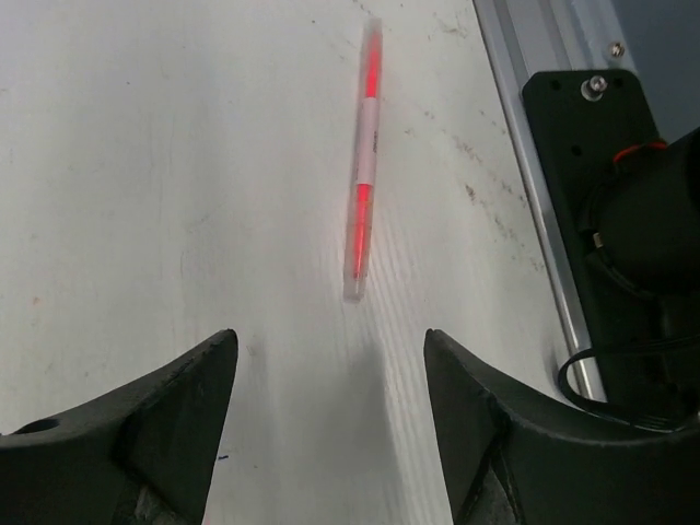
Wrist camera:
Prompt: Checking: how far is the point at column 173, row 183 from my camera right now? Use centimetres. No need to be exact.
Response: 20 cm

Prompt: depth of the point at column 280, row 172
Use centimetres. No need to be exact.
Response: 20 cm

Prompt: What depth does the camera see the point at column 362, row 423 at? Use centimetres. No need to be exact.
Response: 18 cm

Prompt: Please estimate how far the point at column 668, row 253 lies from the point at column 506, row 148. Use centimetres. No need to be exact.
Response: 10 cm

Prompt: distance from camera to the point at column 290, row 197? Use centimetres. No need to be exact.
Response: 20 cm

